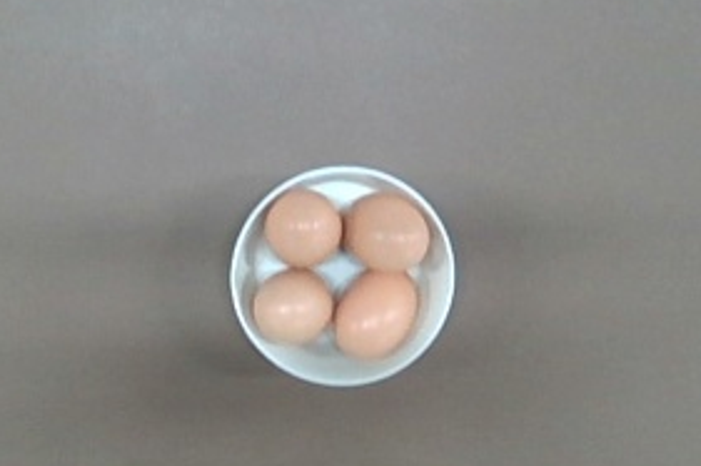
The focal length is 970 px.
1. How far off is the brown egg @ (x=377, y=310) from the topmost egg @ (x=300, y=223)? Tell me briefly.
The distance of the topmost egg @ (x=300, y=223) from the brown egg @ (x=377, y=310) is about 6.3 cm.
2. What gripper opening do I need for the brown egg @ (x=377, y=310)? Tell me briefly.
For the brown egg @ (x=377, y=310), the width is 4.3 cm.
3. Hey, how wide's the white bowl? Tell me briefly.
Side to side, the width of the white bowl is about 12.1 cm.
